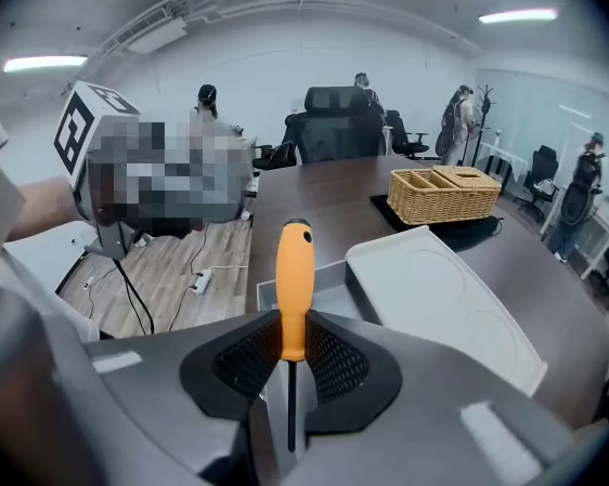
Which lies at a shorter distance from the camera: the orange-handled screwdriver at x=296, y=275 or pixel x=276, y=103? Answer in a sentence.

Between the orange-handled screwdriver at x=296, y=275 and pixel x=276, y=103, the lens is nearest to the orange-handled screwdriver at x=296, y=275.

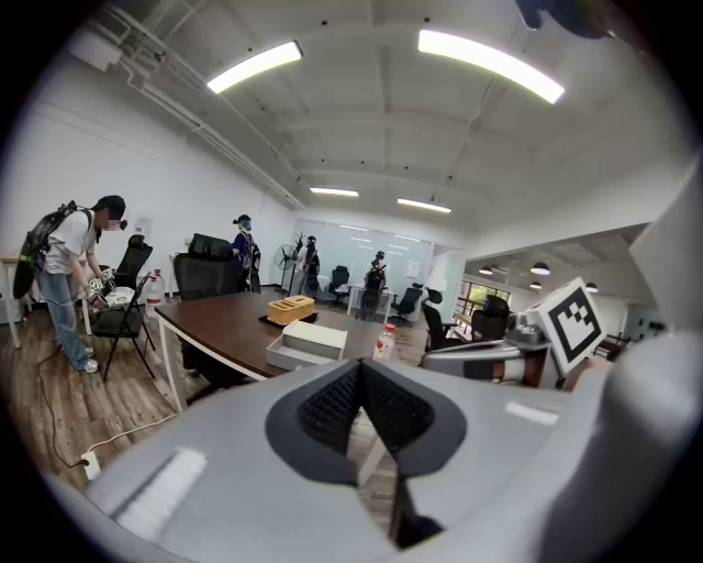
Which lies at a shorter distance from the camera: the grey box at x=313, y=340 or pixel x=275, y=414? Answer in a sentence.

Between the grey box at x=313, y=340 and pixel x=275, y=414, the lens is nearest to pixel x=275, y=414.

